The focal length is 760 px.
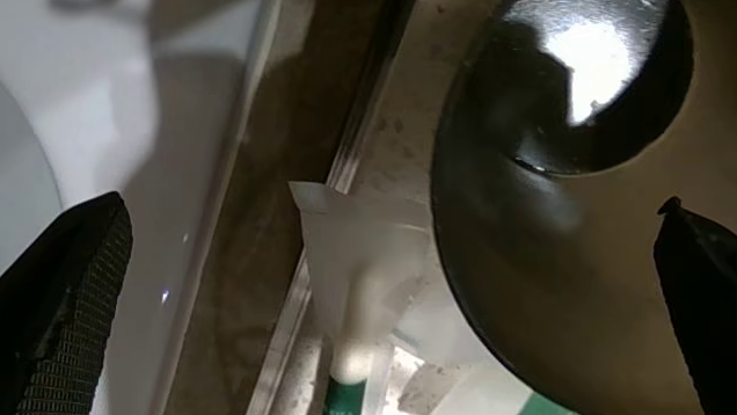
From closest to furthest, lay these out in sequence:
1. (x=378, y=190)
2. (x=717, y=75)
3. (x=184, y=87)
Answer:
(x=717, y=75), (x=378, y=190), (x=184, y=87)

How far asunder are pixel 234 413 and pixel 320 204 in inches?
14.65

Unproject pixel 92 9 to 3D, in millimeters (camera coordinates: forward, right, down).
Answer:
(446, -165, -117)

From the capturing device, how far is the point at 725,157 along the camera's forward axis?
7.05 inches

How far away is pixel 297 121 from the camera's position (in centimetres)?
47.6

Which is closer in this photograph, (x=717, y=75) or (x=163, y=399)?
(x=717, y=75)

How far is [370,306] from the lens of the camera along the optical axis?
0.683 feet

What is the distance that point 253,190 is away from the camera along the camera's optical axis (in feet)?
1.605

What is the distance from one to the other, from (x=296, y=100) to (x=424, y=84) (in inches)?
10.47

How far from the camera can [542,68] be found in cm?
21.1

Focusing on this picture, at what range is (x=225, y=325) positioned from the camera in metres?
0.522

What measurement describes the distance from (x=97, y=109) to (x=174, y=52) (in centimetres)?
6.1

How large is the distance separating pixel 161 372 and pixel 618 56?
1.378ft

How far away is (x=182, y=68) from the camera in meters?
0.454

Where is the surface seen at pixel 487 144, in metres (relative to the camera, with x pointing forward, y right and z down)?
(0.215, 0.033, -0.017)

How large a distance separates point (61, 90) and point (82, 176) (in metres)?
0.055

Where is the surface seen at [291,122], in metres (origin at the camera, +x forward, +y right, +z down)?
(0.476, -0.049, -0.053)

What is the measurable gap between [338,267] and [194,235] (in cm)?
29.9

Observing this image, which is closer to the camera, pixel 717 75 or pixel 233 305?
pixel 717 75

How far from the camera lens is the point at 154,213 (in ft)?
1.581

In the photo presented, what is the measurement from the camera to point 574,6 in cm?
20.6

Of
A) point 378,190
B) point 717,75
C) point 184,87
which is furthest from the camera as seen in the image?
point 184,87

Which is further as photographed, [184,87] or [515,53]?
[184,87]
